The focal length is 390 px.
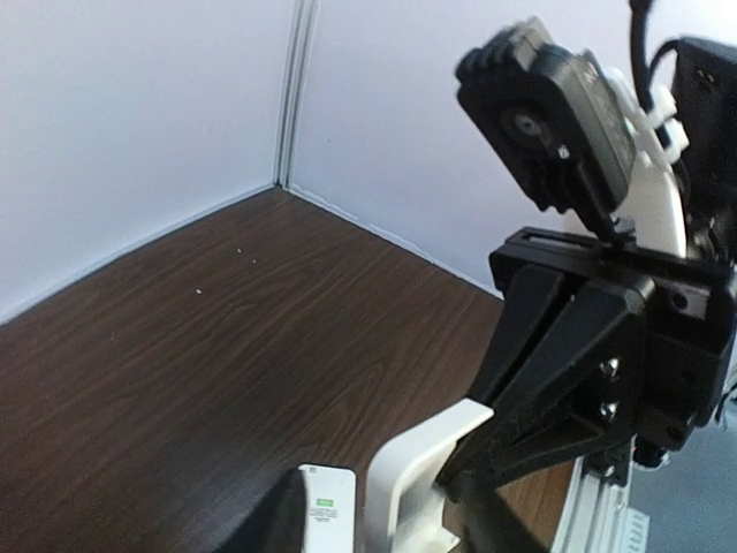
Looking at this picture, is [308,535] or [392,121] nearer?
[308,535]

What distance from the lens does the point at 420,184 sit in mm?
688

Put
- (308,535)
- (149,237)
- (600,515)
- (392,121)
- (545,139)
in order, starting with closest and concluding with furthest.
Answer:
(545,139) < (308,535) < (600,515) < (149,237) < (392,121)

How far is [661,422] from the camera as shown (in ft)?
0.349

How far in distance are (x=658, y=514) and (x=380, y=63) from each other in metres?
0.818

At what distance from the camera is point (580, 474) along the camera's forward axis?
0.391 meters

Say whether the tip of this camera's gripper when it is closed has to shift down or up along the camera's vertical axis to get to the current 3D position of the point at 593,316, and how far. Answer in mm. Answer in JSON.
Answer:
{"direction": "up", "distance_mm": 45}

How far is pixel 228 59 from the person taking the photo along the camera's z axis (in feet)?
1.823

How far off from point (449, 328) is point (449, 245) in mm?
211

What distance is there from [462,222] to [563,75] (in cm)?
62.4

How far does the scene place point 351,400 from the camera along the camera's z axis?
42.5 centimetres

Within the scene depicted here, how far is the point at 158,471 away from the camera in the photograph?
0.994 ft

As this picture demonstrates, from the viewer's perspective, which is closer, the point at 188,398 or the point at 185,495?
the point at 185,495

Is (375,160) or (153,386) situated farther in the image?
(375,160)

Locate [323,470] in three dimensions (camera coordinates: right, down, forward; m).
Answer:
(-0.052, 0.170, 0.334)

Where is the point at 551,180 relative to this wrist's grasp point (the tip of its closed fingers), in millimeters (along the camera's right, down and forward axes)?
(46, -82, 3)

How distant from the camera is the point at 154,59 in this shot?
0.440 meters

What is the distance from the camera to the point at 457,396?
0.458m

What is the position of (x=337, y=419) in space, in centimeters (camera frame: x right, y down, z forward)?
(-4.3, 14.1, 40.0)

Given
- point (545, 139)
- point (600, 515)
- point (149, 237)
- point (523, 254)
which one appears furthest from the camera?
point (149, 237)

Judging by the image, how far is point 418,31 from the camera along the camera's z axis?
552 millimetres

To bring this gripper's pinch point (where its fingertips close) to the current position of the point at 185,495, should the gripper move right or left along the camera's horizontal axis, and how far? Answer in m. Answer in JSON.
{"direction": "left", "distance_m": 0.179}

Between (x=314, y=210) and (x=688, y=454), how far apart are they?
79.0cm

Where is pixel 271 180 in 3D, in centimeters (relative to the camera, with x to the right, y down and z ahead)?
(-23.9, -24.0, 81.9)

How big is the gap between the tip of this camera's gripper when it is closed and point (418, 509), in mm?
14

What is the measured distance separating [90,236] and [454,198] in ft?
2.011

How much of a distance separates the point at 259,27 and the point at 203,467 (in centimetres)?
69.0
